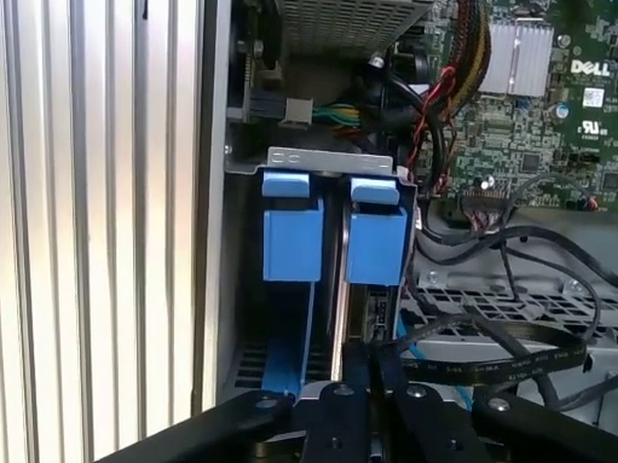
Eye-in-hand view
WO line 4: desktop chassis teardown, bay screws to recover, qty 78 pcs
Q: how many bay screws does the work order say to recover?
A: The work order says 78 pcs.
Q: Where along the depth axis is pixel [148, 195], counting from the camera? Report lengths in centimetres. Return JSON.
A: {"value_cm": 33}
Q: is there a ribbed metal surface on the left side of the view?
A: Yes, a ribbed silver metal surface runs down the left side.
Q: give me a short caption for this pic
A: Robot gripper over an open computer chassis
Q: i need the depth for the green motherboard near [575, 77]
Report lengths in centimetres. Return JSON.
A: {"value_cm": 30}
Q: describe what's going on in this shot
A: A black gripper reaches in from the bottom over an open computer case with two blue plastic parts in a metal bay. A green circuit board and a lot of black cabling are on the right, with some coloured wires near the top. A ribbed silver metal surface fills the left side.
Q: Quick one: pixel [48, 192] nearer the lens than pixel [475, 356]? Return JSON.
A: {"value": false}
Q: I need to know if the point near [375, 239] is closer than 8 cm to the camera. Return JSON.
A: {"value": false}
